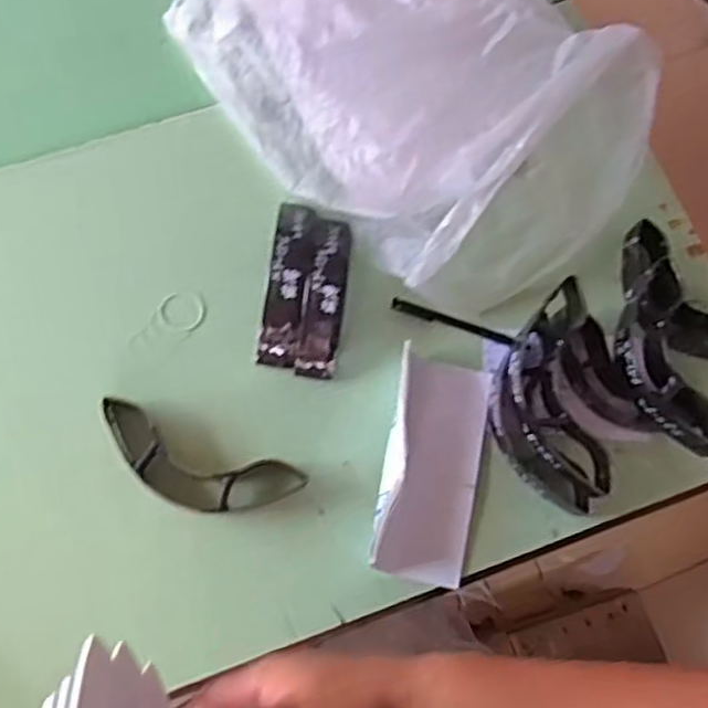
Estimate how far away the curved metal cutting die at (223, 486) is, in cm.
65.9
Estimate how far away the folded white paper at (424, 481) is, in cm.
65.9
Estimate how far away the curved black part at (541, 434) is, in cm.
65.8
